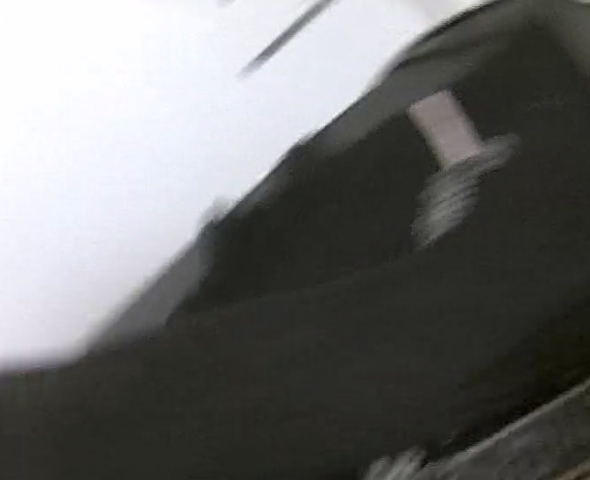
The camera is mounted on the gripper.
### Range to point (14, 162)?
I'd say 49.9 cm.

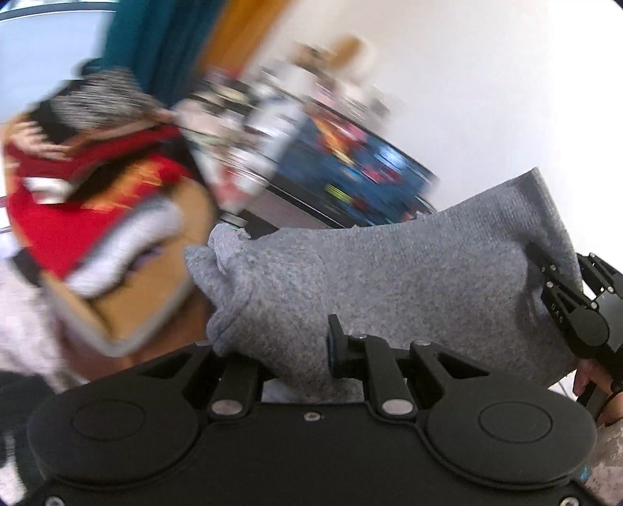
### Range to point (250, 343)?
I'd say 8.4 cm.

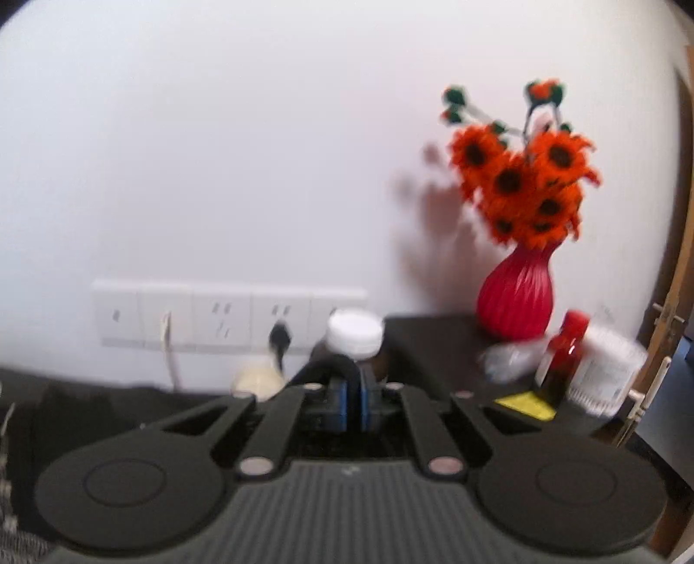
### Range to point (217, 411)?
I'd say 8.2 cm.

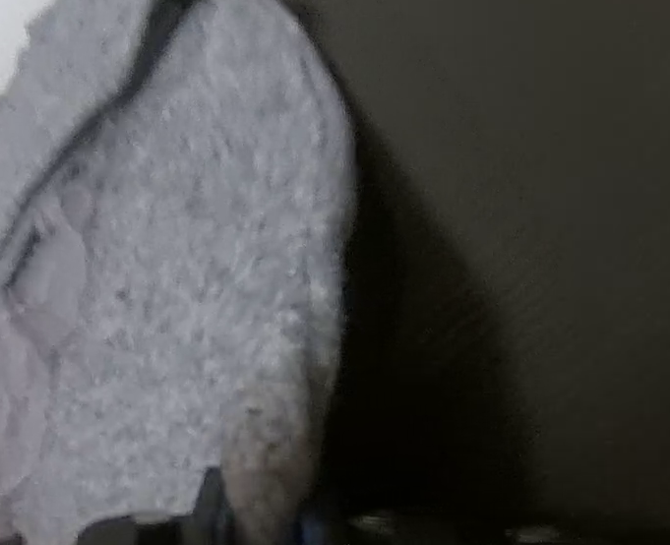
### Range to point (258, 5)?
I'd say 21.1 cm.

